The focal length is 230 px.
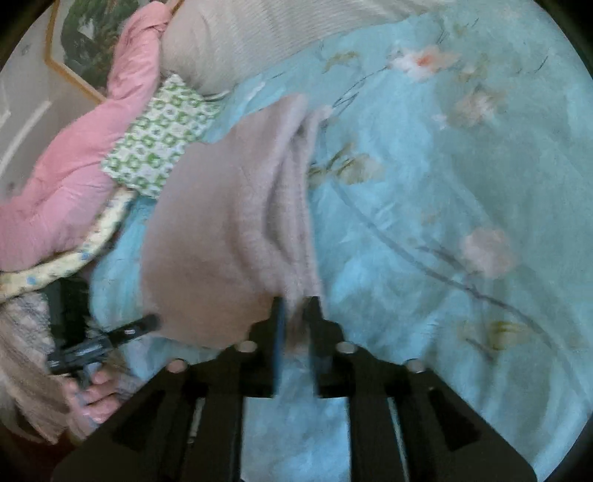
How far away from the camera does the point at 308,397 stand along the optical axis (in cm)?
11.4

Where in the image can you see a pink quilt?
(70, 167)

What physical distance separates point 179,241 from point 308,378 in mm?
158

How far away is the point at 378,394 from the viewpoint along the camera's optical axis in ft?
0.179

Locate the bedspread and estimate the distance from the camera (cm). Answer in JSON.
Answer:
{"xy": [463, 185], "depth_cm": 11.5}

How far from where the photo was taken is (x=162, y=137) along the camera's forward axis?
49.1 cm

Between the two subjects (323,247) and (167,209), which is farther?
(167,209)

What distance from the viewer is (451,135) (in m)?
0.138

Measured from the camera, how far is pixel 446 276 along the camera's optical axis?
10.3 centimetres

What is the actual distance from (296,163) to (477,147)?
14.5 cm

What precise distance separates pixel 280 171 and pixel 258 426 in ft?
0.614

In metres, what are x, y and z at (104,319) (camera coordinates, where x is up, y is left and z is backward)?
(-0.180, 0.468, -0.399)

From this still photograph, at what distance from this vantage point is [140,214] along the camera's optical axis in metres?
0.580

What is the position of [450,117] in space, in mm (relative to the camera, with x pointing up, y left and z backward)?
(115, -139, -145)

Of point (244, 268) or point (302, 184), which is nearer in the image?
point (244, 268)

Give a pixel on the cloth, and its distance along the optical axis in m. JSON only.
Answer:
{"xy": [229, 223], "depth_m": 0.154}

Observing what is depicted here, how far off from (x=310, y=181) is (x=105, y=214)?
62.8cm

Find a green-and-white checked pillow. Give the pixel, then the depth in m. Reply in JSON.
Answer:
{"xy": [160, 145], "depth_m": 0.489}

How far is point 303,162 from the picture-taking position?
0.183 metres

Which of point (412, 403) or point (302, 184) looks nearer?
point (412, 403)

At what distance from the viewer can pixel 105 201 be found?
47.7 cm
